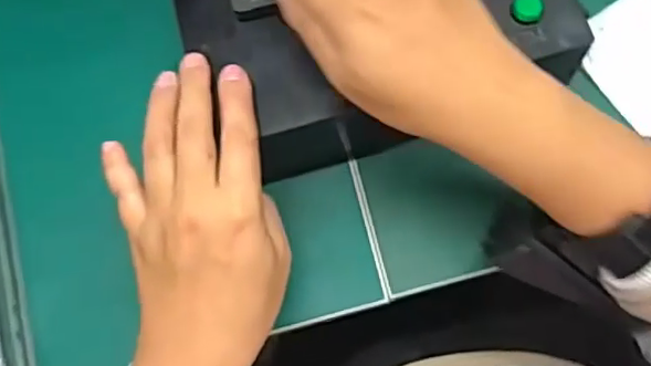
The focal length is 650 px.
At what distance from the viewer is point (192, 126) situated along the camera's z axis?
324 millimetres

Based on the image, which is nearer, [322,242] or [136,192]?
[136,192]

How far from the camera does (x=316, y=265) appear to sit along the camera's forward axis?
0.414 meters

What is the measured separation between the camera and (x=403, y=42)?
10.03 inches

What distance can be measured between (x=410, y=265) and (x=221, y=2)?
0.187 metres

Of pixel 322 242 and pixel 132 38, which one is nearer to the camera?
pixel 322 242

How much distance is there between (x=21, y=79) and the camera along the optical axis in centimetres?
50.0

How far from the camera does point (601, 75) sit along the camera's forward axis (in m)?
0.403

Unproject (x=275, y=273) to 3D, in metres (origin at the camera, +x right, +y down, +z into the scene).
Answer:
(-0.024, 0.044, 0.331)

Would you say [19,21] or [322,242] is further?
[19,21]

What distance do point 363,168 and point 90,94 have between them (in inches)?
10.04

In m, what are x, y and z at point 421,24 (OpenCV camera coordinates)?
(0.038, -0.063, 0.253)

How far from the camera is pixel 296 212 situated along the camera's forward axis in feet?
1.370

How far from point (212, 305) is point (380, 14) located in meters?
0.155

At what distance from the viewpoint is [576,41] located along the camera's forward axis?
0.338 meters

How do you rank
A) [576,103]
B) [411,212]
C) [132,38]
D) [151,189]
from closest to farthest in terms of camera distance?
[576,103] → [151,189] → [411,212] → [132,38]

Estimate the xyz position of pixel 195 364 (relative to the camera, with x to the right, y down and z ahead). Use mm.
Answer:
(-59, 82, 314)

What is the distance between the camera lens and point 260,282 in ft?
1.051

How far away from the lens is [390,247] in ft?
1.288

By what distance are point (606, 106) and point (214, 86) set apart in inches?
9.48

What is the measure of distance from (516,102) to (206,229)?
15.2 cm

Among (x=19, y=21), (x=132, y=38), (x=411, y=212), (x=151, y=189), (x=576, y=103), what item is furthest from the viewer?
(x=132, y=38)

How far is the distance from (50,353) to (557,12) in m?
0.426
